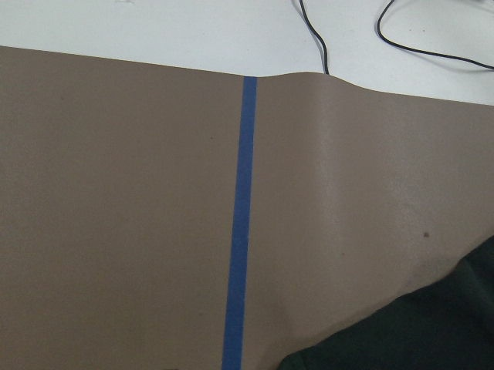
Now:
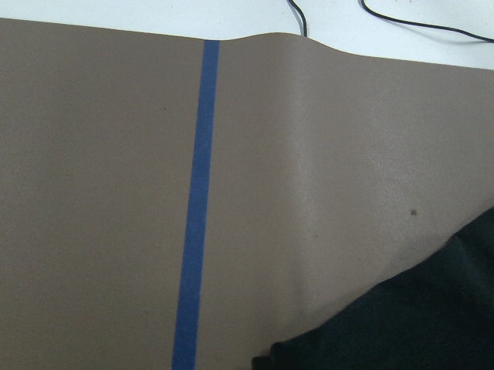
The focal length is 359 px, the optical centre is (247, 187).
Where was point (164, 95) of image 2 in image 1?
[210, 126]
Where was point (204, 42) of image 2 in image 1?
[244, 79]
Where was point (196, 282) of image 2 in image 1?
[241, 290]
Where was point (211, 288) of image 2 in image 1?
[254, 296]
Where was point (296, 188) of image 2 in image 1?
[324, 211]
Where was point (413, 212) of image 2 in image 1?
[425, 234]
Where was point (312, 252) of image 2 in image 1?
[339, 267]
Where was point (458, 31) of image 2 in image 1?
[469, 61]
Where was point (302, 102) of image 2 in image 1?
[330, 134]
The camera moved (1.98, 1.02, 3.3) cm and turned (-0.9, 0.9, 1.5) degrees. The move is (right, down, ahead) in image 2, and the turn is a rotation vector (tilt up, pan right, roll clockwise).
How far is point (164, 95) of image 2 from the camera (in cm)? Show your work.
Same point in image 1: (210, 126)
Lens distortion: small
Without the rotation = (210, 126) rotated by (0.9, -0.9, -1.5) degrees = (203, 121)
Shift in x = 203 - 164 = 39 px
Pixels from centre = 203 - 247 = -44 px
Depth = (focal length · move right - pixels from centre · move ahead) / shift = (359 · 1.98 - (-44) · 3.3) / 39 = (710.82 - (-145.2)) / 39 = 856.02 / 39 = 21.9 cm
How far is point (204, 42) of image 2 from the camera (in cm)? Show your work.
Same point in image 1: (244, 79)
Lens distortion: small
Without the rotation = (244, 79) rotated by (0.9, -0.9, -1.5) degrees = (235, 73)
Shift in x = 235 - 204 = 31 px
Pixels from centre = 235 - 247 = -12 px
Depth = (focal length · move right - pixels from centre · move ahead) / shift = (359 · 1.98 - (-12) · 3.3) / 31 = (710.82 - (-39.6)) / 31 = 750.42 / 31 = 24.2 cm
